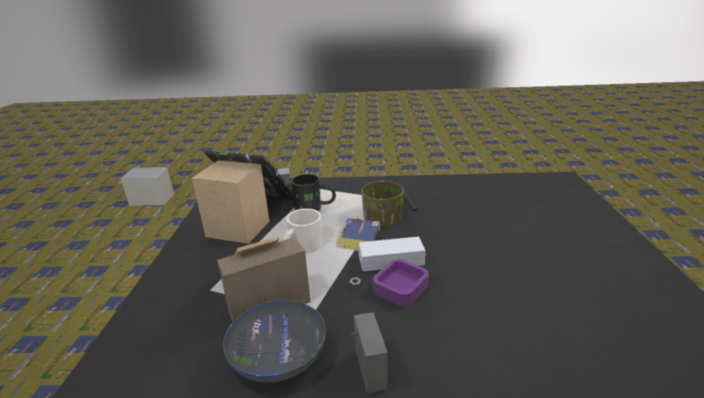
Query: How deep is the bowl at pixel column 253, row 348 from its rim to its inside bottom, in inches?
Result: 1.5 inches
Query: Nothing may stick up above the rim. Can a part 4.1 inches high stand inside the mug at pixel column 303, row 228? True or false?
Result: false
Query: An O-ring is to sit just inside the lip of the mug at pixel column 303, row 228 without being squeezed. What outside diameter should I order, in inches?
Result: 2.6 inches
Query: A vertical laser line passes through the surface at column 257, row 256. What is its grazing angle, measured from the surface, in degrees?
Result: 90 deg
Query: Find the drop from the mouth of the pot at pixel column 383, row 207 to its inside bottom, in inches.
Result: 2.7 inches
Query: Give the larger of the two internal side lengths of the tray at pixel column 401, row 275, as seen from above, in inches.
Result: 2.9 inches
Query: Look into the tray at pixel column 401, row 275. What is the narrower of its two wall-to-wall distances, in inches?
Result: 2.6 inches
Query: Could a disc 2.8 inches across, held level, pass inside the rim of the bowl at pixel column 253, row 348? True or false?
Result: true
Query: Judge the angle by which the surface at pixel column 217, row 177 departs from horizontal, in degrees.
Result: 2 deg
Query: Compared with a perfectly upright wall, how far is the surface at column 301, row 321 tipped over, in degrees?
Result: 48 deg
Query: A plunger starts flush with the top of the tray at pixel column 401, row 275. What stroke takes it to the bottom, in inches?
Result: 0.8 inches
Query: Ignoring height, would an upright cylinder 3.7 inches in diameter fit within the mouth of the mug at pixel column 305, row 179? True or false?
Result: false
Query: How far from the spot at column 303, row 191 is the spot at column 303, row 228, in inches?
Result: 6.8 inches
